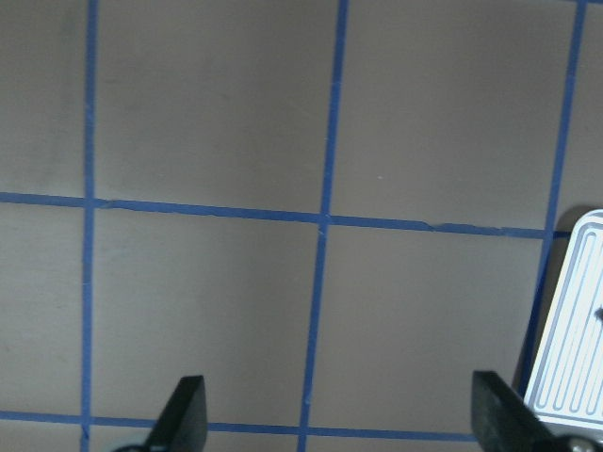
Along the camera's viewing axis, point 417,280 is 46.8 centimeters out.
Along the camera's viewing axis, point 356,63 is 43.0 centimeters out.
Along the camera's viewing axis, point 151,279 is 45.7 centimeters out.
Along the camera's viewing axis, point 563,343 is 48.4 centimeters out.
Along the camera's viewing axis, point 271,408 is 48.5 centimeters out.
